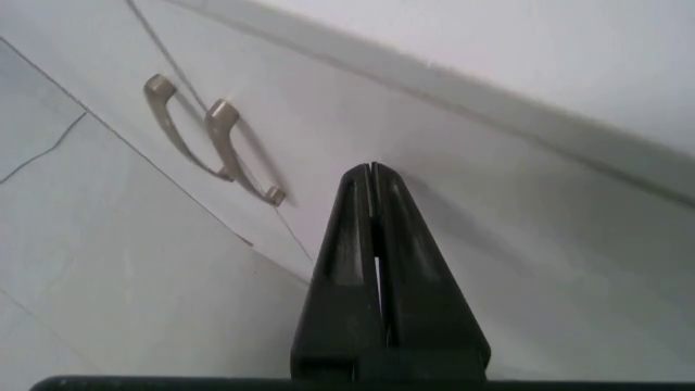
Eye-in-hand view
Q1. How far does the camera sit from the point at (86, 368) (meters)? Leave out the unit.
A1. 0.727

